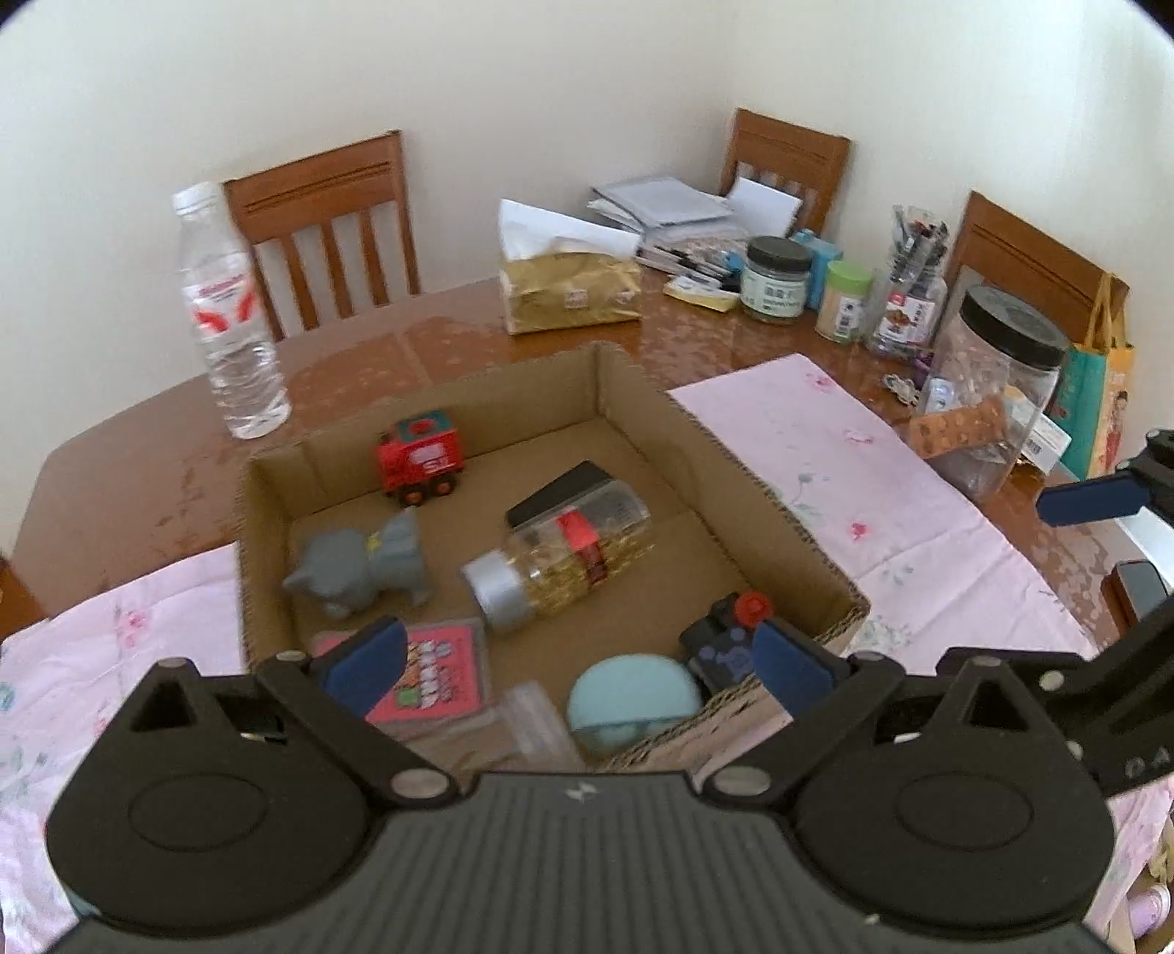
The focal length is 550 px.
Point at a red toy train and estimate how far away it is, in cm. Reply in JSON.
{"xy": [423, 459], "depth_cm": 31.2}
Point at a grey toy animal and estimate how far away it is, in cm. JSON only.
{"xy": [360, 569], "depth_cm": 25.4}
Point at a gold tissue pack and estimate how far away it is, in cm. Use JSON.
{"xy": [569, 294], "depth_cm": 48.4}
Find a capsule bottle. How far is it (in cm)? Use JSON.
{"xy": [566, 562], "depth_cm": 24.9}
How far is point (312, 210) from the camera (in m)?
0.895
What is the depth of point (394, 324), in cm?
53.4
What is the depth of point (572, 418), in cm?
38.7
